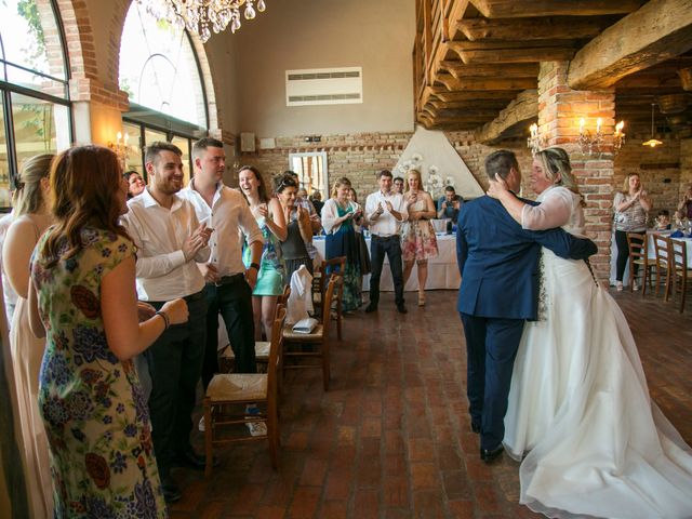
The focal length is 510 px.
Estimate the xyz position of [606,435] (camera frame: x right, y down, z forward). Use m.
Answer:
(1.24, 0.84, 2.44)

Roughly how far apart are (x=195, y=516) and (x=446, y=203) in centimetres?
832

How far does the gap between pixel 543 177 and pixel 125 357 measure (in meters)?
2.19

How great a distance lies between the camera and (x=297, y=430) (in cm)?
320

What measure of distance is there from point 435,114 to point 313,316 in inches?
263

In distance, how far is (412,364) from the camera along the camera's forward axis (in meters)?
4.39

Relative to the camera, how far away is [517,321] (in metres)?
2.66

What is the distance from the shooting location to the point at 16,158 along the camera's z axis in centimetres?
619

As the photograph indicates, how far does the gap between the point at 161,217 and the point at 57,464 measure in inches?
47.7

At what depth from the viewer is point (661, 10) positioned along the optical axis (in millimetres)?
3756

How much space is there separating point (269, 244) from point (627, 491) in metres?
2.80

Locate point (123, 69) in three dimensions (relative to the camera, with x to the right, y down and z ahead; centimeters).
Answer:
(-375, -321, 866)

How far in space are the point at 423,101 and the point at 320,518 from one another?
8.86 meters

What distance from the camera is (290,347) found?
483cm

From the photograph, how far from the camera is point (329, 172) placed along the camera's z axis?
13492mm

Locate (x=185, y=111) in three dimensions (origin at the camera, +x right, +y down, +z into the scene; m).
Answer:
(-3.60, -3.31, 11.50)

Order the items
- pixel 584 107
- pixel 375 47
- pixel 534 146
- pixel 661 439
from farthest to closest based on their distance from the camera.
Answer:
pixel 375 47, pixel 534 146, pixel 584 107, pixel 661 439

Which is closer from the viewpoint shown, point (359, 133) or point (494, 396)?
point (494, 396)

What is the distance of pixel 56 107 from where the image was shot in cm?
693

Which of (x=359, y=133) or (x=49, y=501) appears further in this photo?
(x=359, y=133)

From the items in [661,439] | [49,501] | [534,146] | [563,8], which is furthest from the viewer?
[534,146]

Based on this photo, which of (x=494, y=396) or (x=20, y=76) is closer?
(x=494, y=396)

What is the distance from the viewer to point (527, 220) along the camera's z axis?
2.46m
